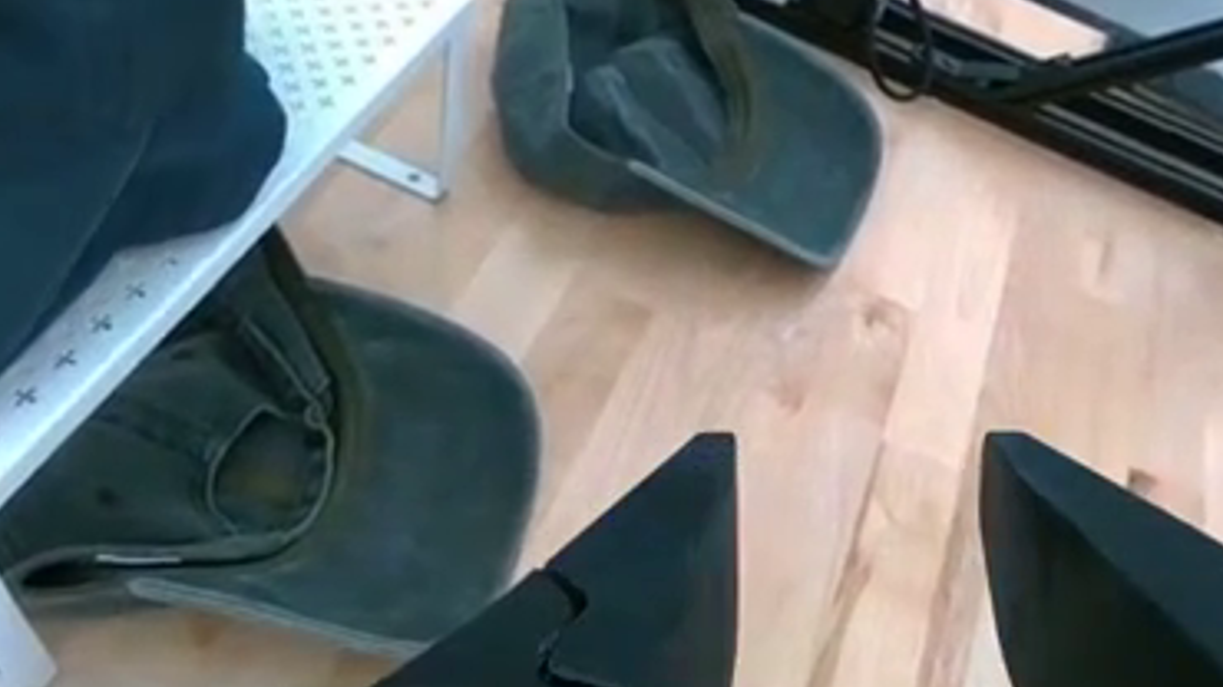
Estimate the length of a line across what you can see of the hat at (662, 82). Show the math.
Actual span ≈ 24.0 cm
Opposite edges: (499, 40), (880, 139)
Span in pixels = √((880 - 499)² + (139 - 40)²) = 394 px
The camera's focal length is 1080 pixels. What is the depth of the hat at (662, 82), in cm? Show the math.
Distance = focal length × actual span / span in pixels = 1080 × 24.0 / 394 = 65.8 cm
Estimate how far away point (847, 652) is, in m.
0.49
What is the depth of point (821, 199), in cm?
65.3
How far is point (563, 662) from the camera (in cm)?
6.1
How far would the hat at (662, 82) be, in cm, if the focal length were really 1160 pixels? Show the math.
Distance = focal length × actual span / span in pixels = 1160 × 24.0 / 394 = 70.7 cm
